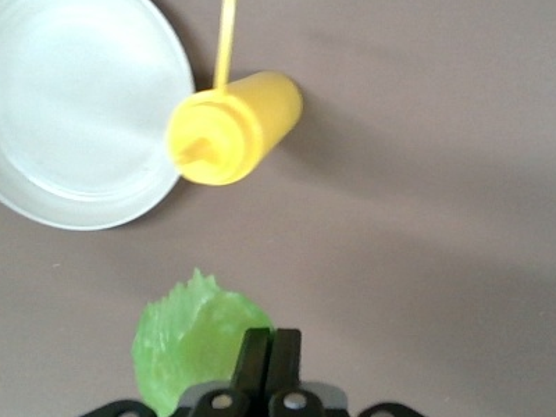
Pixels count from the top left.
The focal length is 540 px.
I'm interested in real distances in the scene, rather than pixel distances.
| distance from the point at (289, 195) to the point at (505, 416) | 252 mm |
| camera range to the point at (123, 381) | 496 mm |
| viewer distance to the point at (407, 296) | 420 mm |
| estimated depth of the point at (548, 387) | 423 mm |
| the point at (81, 317) distance from lens | 483 mm |
| measured depth of the point at (289, 195) | 412 mm |
| the point at (505, 416) depth | 439 mm |
